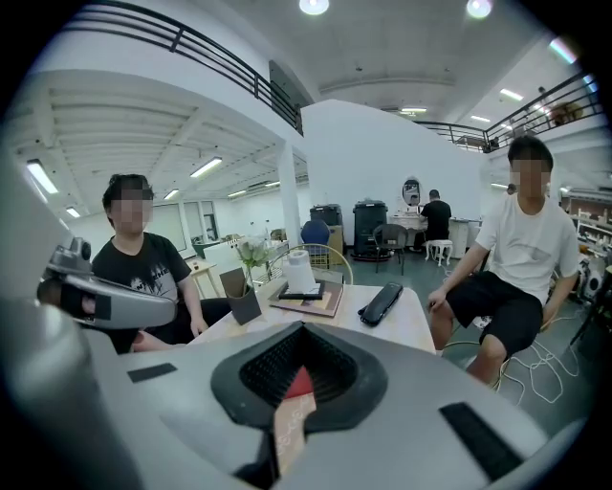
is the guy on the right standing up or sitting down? he's sitting down.
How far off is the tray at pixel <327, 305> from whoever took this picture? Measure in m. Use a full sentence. From the lens, the tray at pixel <327, 305> is about 0.42 metres away.
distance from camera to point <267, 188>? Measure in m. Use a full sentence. Point <267, 188> is at a depth of 4.45 metres.
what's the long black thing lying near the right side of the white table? it looks like a black case, kind of like one for glasses.
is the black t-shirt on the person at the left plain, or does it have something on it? it has a pale graphic print on the front.
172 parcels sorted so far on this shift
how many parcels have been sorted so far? 172 parcels
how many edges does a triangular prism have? nine edges
